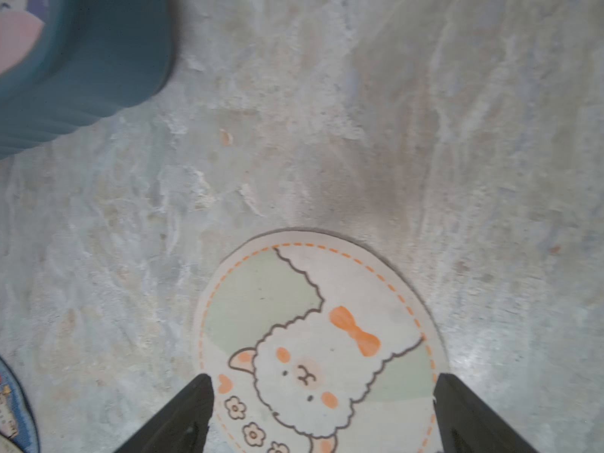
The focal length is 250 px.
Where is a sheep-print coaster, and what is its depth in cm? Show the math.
Position in the image: (317, 345)
Edge pixels: (194, 342), (439, 342)
Apparent size = 439 − 194 = 245 px
Physical size ≈ 17.7 cm
Distance = focal length × physical size / apparent size = 250 × 17.7 / 245 = 18.1 cm
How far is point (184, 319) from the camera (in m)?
0.200
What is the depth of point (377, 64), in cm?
14.5
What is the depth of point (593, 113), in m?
0.121
